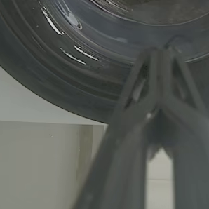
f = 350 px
The camera depth at the spot at x=26, y=135 is 129.5 centimeters.
Relative to the camera, the spot at x=36, y=74 sits at a depth of 51.2 centimeters.
From the lens, the spot at x=93, y=112 is about 54.3 centimeters away.
From the lens, the spot at x=199, y=64 is about 48.3 centimeters away.
From the viewpoint of this photo, the spot at x=28, y=76 is 51.4 centimeters away.
The spot at x=101, y=101 is at a depth of 53.2 centimeters.
The spot at x=95, y=97 has a depth from the camera of 53.0 centimeters.
The actual distance between the spot at x=28, y=76 and the spot at x=26, y=135 is close to 80.9 centimeters.
